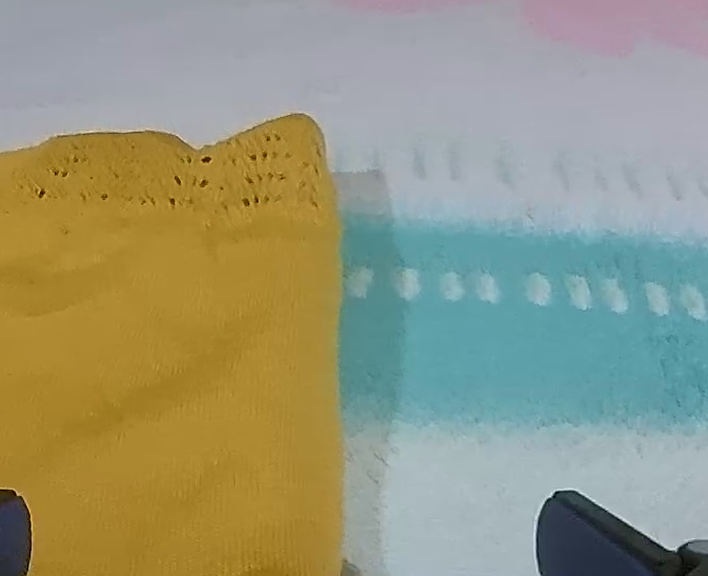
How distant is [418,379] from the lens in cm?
26.0

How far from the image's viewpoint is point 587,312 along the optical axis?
0.937 feet

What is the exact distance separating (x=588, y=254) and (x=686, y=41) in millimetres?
251

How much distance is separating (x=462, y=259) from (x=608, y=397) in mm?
82

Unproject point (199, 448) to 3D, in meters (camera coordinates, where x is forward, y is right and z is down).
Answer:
(0.199, -0.040, 0.041)

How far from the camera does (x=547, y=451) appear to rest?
0.784ft

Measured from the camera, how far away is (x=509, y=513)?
0.731 feet

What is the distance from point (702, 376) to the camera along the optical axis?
0.861 feet

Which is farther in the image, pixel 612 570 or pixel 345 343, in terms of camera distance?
pixel 345 343

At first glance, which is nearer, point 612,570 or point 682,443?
point 612,570

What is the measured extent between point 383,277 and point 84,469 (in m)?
0.141

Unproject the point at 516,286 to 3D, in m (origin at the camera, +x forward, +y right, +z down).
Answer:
(0.294, 0.061, -0.001)

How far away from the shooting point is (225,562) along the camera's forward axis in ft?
0.581

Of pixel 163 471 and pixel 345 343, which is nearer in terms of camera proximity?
pixel 163 471

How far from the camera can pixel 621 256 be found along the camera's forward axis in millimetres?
309

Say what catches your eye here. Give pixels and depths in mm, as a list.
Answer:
- yellow garment (81, 388): 215 mm
- bed (649, 472): 234 mm

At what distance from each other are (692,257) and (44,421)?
0.256 m

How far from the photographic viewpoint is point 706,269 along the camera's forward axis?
304mm
